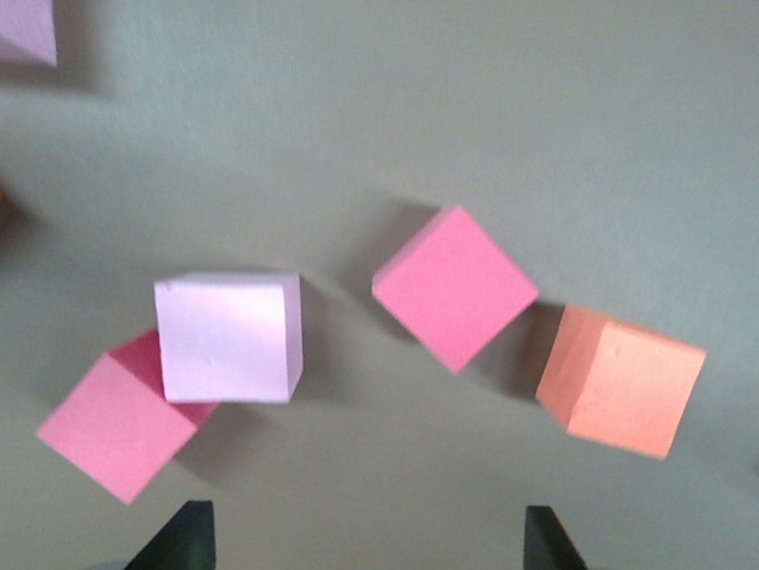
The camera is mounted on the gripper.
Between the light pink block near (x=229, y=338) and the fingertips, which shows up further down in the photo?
the fingertips
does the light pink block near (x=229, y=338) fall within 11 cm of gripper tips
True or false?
false
